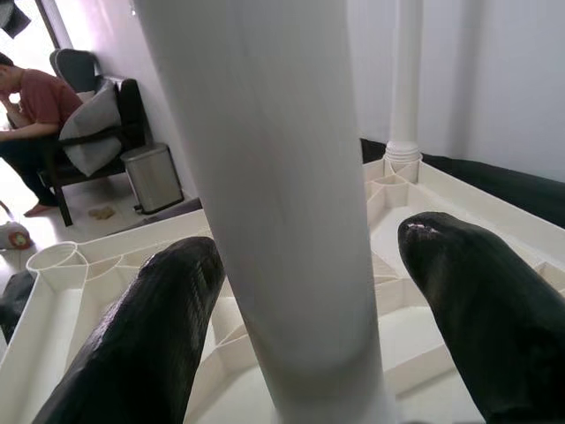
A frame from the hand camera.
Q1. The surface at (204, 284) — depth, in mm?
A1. about 78 millimeters

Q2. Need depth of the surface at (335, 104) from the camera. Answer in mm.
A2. about 69 millimeters

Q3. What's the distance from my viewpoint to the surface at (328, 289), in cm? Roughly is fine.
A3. about 8 centimeters

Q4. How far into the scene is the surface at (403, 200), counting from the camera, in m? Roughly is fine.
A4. about 0.50 meters

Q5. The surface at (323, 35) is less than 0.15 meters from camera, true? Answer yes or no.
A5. yes

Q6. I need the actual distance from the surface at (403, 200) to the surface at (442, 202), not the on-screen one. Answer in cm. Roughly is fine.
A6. about 5 centimeters

